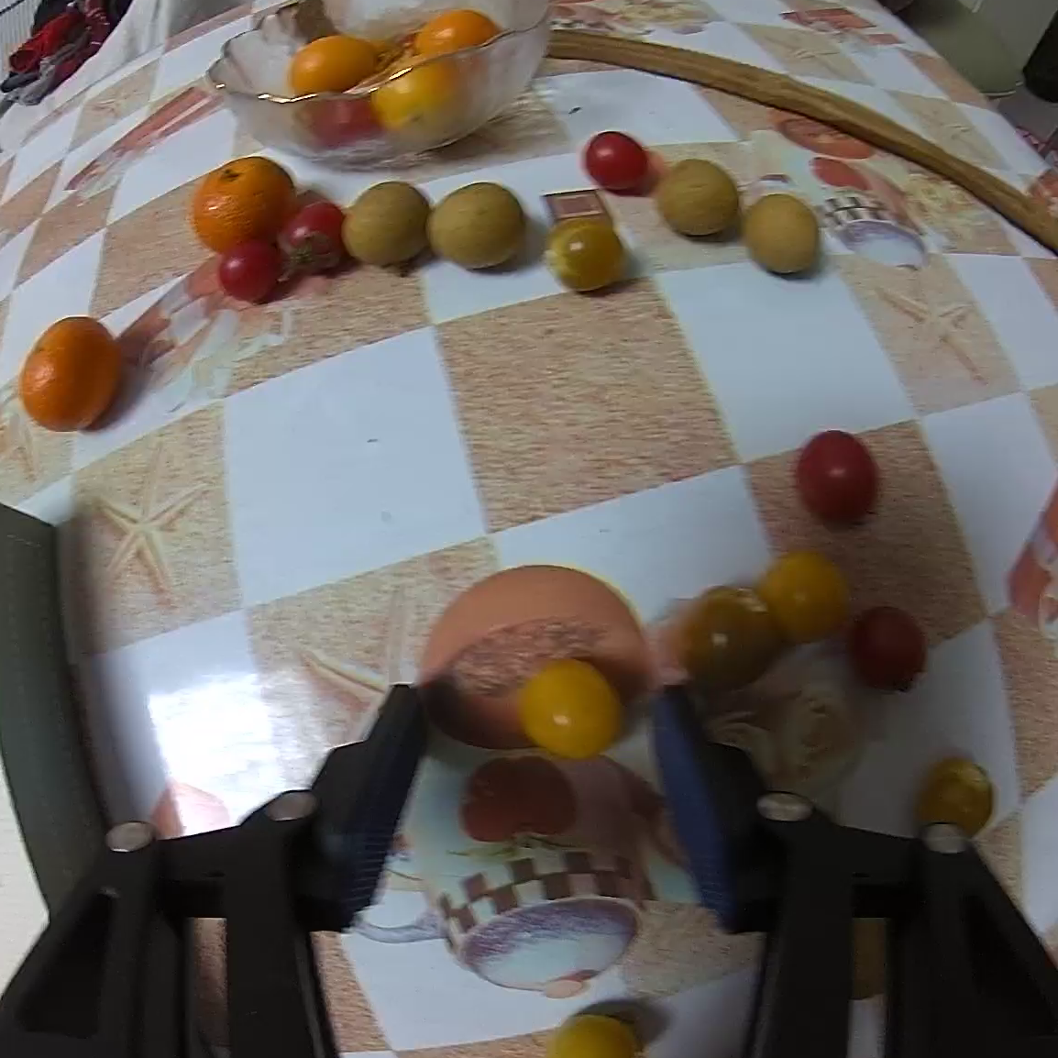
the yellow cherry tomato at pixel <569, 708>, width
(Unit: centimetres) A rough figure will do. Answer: 2 centimetres, roughly.
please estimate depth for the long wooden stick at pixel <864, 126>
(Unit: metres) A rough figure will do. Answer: It's roughly 0.16 metres from the lens.
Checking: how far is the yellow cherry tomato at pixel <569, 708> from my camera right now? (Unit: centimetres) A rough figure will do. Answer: Close to 11 centimetres.
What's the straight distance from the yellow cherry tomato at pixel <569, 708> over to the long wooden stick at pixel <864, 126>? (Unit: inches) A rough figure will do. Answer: I'd say 10 inches.
